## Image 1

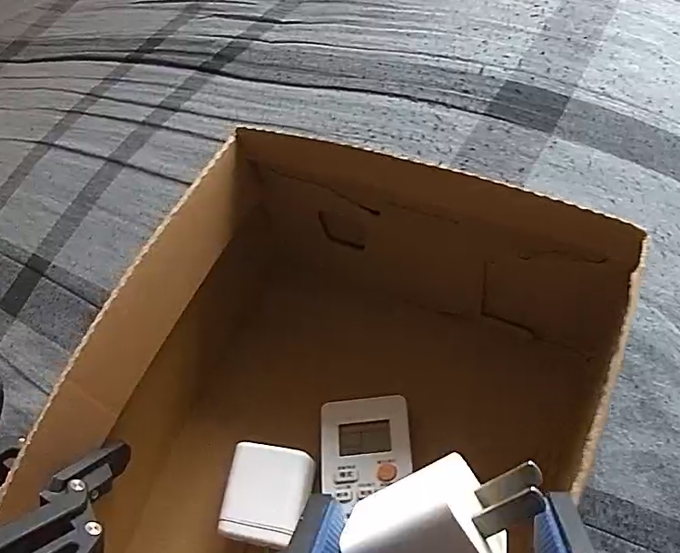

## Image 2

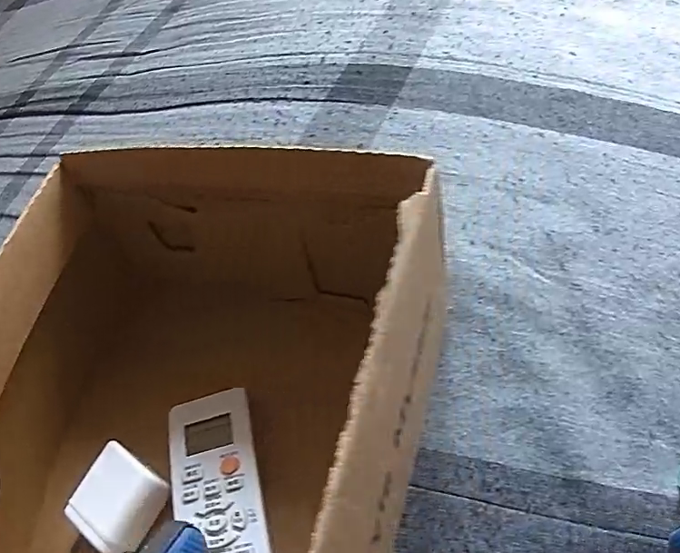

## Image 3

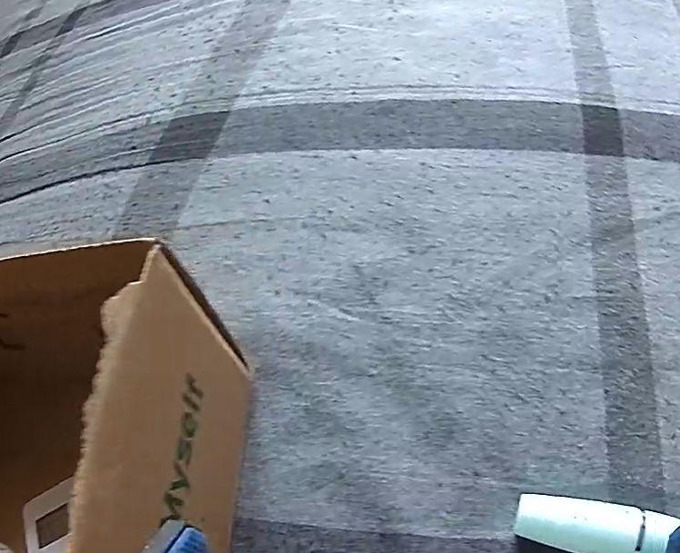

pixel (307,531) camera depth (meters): 0.24
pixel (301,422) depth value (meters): 0.27
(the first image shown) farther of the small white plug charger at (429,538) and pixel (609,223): pixel (609,223)
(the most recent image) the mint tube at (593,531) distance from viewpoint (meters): 0.20
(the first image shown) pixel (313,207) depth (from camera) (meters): 0.32
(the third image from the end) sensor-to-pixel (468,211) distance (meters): 0.26
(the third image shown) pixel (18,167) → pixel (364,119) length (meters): 0.35
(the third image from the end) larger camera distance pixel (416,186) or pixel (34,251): pixel (34,251)
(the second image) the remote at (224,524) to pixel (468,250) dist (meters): 0.20
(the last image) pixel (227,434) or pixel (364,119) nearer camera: pixel (227,434)
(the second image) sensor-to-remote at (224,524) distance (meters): 0.24
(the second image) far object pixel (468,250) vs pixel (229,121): pixel (229,121)
